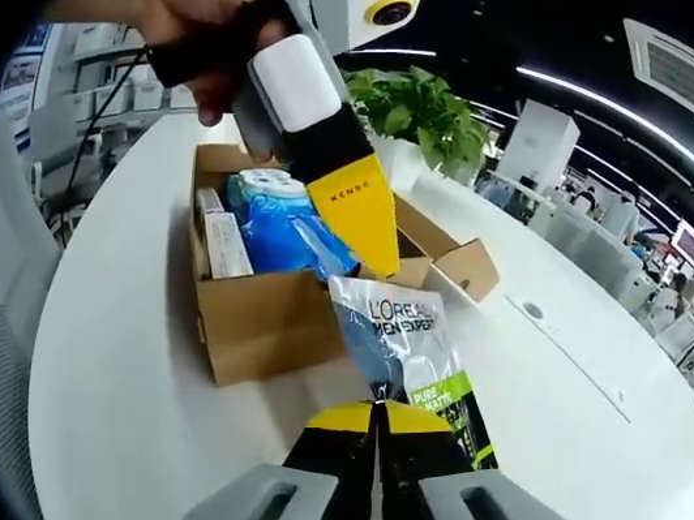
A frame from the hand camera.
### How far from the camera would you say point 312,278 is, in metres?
0.142 m or so.

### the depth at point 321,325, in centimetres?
Depth: 16.8 cm.

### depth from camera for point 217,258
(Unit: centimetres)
That's 16.9 cm.

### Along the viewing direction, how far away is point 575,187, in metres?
It's about 4.078 m away.

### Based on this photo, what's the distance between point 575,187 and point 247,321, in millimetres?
6351 mm

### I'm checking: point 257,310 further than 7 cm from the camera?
Yes

